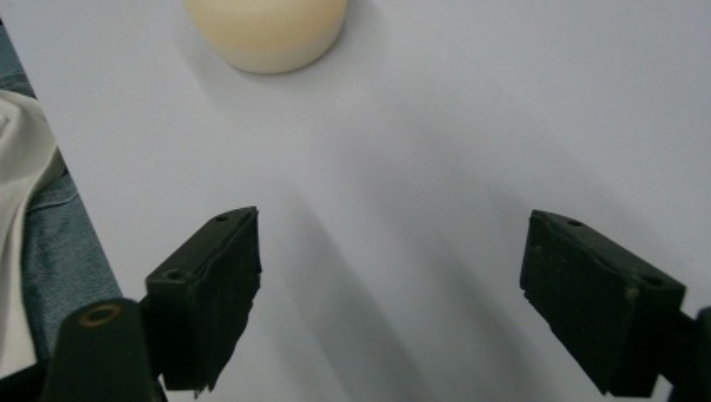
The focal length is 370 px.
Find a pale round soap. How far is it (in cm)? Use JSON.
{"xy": [270, 36], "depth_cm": 13.7}
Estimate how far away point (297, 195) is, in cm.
13.8
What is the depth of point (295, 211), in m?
0.14
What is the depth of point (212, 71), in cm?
16.3
